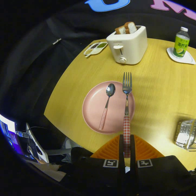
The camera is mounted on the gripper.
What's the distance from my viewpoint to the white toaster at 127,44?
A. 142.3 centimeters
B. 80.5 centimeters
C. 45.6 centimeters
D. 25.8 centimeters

D

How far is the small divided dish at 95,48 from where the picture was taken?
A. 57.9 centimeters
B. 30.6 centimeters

A

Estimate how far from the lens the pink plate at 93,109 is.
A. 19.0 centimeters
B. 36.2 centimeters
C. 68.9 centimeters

B

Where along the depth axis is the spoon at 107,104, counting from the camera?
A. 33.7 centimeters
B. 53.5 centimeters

A

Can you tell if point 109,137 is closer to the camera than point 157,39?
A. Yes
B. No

A

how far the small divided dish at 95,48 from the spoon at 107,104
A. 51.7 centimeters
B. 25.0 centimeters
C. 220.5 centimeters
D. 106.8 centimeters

A

